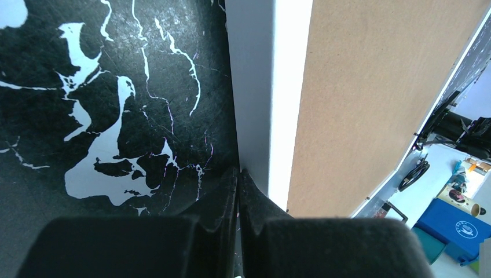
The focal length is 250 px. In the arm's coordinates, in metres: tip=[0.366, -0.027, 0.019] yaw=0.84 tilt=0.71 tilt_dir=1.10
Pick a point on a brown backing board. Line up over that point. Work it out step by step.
Brown backing board: pixel (385, 44)
Going straight down, the gripper lands at: (235, 169)
Offset right in the picture ≈ 0.111 m
Offset up in the picture ≈ 0.056 m
Picture right, in the arm's axes = (cos(yaw), sin(yaw)) = (cos(0.84), sin(0.84)) = (0.667, 0.745)
Picture up, in the arm's axes = (-sin(yaw), cos(yaw)) = (-0.745, 0.667)
Move = offset right × picture right + offset up × picture up = 0.111 × (0.667, 0.745) + 0.056 × (-0.745, 0.667) = (0.032, 0.120) m
New position = tip + move = (0.366, -0.027) + (0.032, 0.120) = (0.398, 0.093) m
Length of the move = √(0.032² + 0.120²) = 0.124 m
Lined up before the move (within 0.02 m)? 0.124 ≥ 0.02, so no
